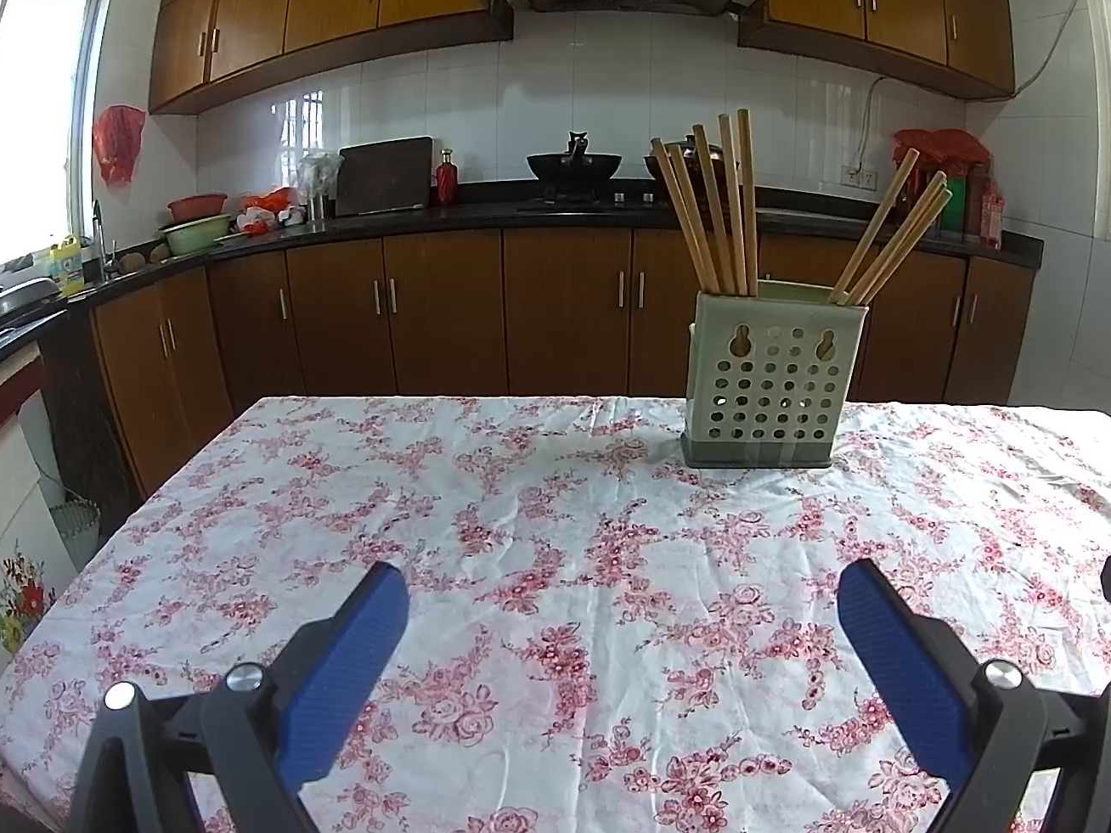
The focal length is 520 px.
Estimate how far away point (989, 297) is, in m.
1.548
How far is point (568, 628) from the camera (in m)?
0.268
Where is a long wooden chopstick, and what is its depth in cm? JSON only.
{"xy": [658, 150], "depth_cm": 28.8}
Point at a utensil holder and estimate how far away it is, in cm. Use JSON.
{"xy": [771, 362], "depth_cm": 38.8}
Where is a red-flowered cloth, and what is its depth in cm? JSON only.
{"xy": [625, 733], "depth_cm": 20.8}
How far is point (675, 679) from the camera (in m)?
0.237
